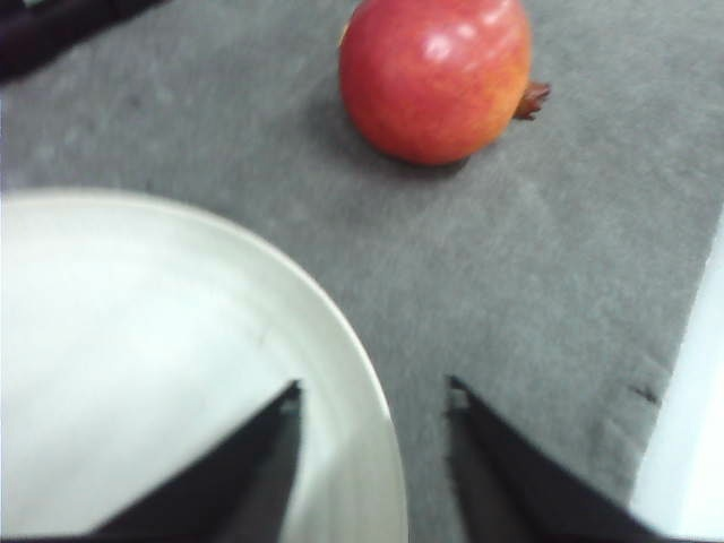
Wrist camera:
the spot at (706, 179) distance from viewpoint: 10.2 in.
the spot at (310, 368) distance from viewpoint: 7.0 in.
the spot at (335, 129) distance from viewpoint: 9.9 in.
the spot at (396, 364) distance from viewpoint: 7.3 in.
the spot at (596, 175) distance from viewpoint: 9.9 in.
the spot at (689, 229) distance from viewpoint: 9.4 in.
